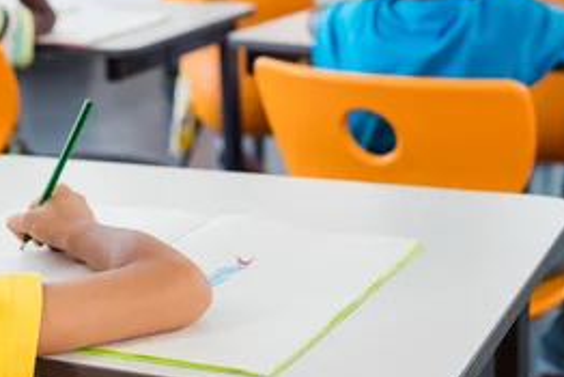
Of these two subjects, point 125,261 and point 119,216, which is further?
point 119,216

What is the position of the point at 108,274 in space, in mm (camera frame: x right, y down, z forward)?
(-146, 72, 1109)

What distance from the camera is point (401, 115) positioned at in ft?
5.96

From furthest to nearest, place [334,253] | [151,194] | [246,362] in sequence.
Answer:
[151,194] → [334,253] → [246,362]

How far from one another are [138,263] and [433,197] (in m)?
0.48

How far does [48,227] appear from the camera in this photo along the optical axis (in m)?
1.29

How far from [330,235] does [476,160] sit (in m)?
0.54

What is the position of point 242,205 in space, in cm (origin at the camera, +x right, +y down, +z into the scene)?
(-5, 2, 151)

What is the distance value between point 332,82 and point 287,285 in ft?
2.13

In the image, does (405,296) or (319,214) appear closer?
(405,296)

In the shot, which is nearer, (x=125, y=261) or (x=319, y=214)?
(x=125, y=261)

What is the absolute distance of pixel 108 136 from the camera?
16.0 ft

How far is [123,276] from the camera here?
3.63 feet

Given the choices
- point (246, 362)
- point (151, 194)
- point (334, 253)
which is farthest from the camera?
point (151, 194)

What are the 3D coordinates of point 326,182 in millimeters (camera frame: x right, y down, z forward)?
(53, -8, 1606)

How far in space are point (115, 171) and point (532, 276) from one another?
0.64 metres

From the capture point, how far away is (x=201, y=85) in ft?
10.7

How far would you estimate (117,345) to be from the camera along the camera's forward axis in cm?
109

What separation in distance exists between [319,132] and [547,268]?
0.66 m

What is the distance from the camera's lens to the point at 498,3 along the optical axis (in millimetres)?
2110

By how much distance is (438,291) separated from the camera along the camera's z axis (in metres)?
1.19

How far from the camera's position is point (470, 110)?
1.76 metres

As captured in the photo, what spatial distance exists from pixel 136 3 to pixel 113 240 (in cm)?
202
